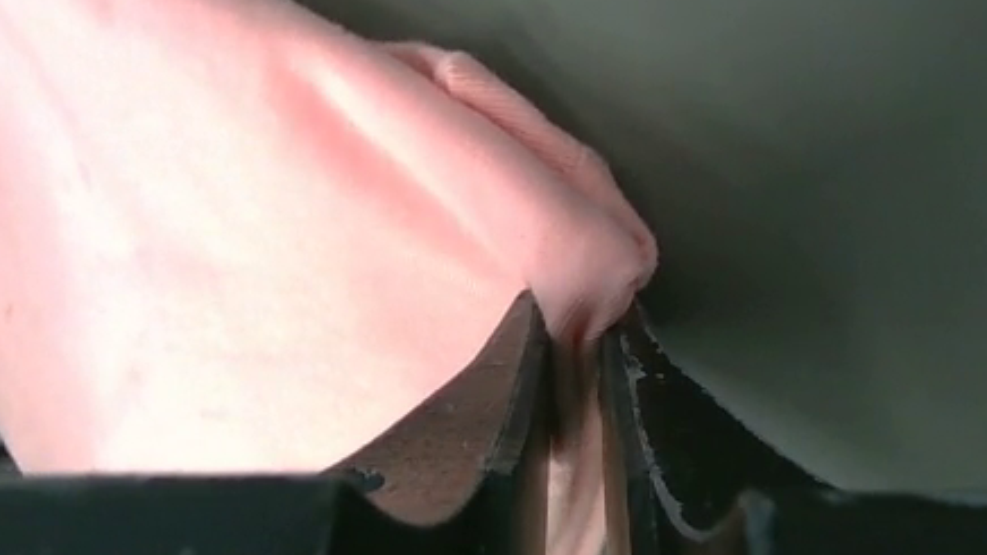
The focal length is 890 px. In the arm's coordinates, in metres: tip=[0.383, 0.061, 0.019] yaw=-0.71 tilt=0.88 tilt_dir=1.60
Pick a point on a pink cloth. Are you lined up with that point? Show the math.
Pink cloth: pixel (252, 225)
Going straight down, the gripper lands at: (602, 298)
Error right in the image ≈ -0.070 m
Error up in the image ≈ 0.005 m
Image right, in the arm's axes = (cos(yaw), sin(yaw)) = (cos(-0.71), sin(-0.71)) = (0.758, -0.652)
Image up, in the arm's axes = (-sin(yaw), cos(yaw)) = (0.652, 0.758)
Move = error right × image right + error up × image up = -0.070 × (0.758, -0.652) + 0.005 × (0.652, 0.758) = (-0.050, 0.049) m
New position = tip + move = (0.383, 0.061) + (-0.050, 0.049) = (0.333, 0.110) m
Distance to move = √((-0.050)² + 0.049²) = 0.070 m
Lined up (within 0.02 m)? 0.070 ≥ 0.02, so no
